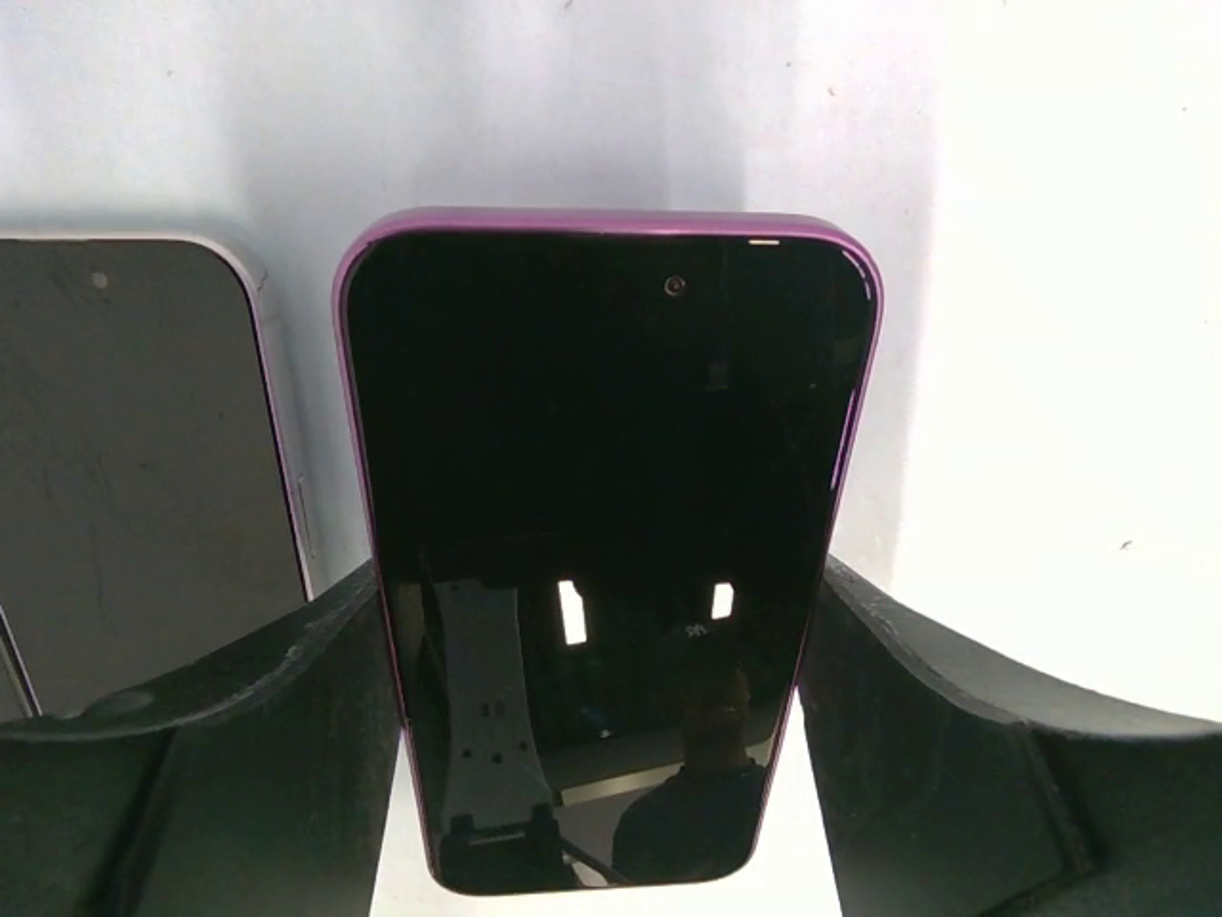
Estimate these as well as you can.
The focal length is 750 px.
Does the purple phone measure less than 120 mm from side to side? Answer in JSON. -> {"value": true}
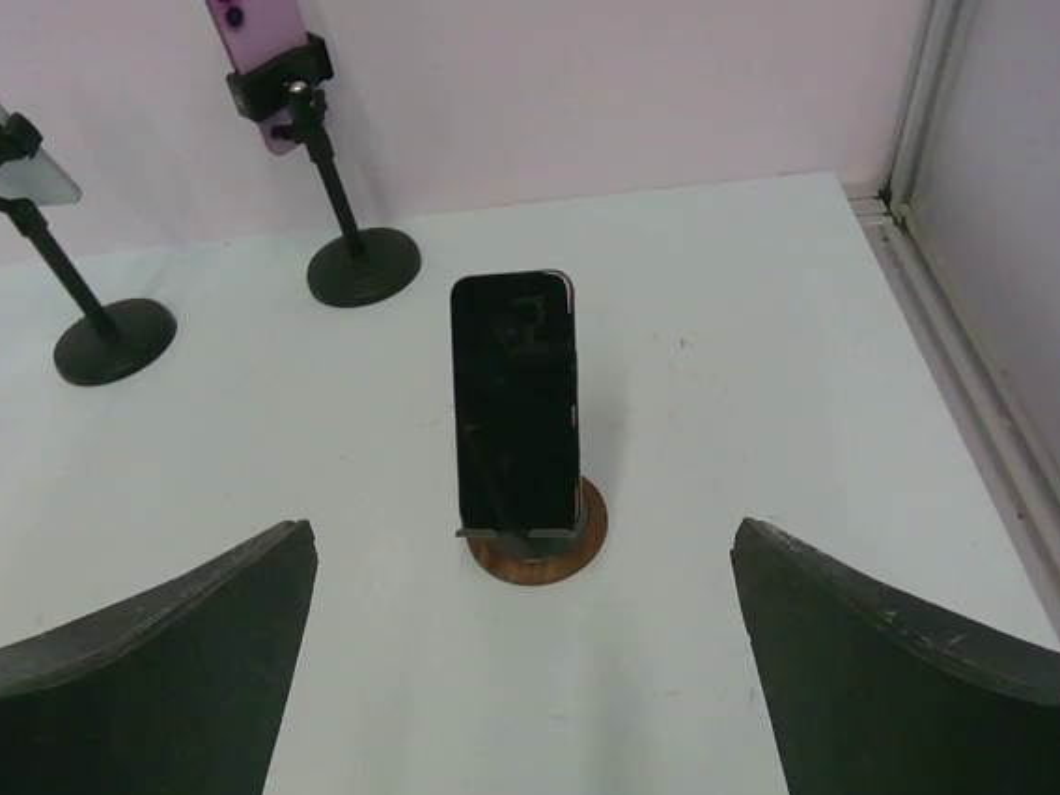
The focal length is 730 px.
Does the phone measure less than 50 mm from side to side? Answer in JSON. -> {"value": false}
